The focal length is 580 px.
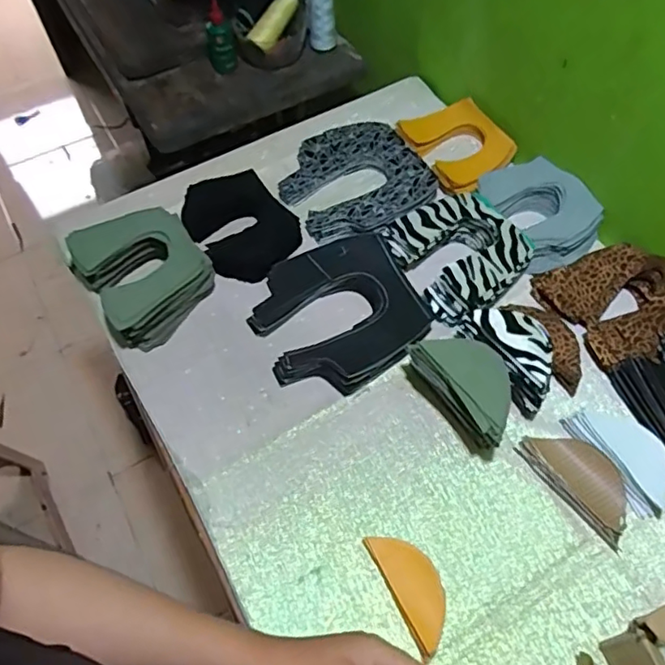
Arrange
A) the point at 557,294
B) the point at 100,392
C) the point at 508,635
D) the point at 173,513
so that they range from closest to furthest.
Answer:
the point at 508,635 < the point at 557,294 < the point at 173,513 < the point at 100,392

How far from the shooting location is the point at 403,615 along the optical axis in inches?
20.62

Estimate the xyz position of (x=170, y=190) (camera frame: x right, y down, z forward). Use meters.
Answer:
(-0.220, -0.193, 0.783)

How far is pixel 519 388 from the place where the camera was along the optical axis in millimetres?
609

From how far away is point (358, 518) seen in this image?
1.883ft

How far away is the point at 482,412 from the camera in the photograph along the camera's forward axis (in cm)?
55.3

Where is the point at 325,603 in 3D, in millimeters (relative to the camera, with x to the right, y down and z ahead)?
(-6, 253, 536)

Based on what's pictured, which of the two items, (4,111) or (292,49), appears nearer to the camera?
(292,49)

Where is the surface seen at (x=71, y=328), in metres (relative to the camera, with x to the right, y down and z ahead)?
(-0.702, -0.010, 1.549)

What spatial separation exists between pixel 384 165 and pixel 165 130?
1.191ft

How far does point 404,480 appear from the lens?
0.593 m

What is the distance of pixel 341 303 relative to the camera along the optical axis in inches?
27.49

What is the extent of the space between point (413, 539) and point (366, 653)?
0.191 m

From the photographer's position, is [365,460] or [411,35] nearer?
[365,460]

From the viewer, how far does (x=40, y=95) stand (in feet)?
7.416

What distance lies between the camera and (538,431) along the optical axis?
2.006 feet

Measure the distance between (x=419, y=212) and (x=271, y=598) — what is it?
1.542ft

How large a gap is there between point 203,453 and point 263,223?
31.5 centimetres

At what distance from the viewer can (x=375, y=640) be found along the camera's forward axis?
0.393 meters

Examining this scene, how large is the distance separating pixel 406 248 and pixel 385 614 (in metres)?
0.403

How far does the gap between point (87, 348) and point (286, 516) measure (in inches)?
44.47

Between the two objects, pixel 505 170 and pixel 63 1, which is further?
pixel 63 1

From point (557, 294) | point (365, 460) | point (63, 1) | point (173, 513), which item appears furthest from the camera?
point (173, 513)
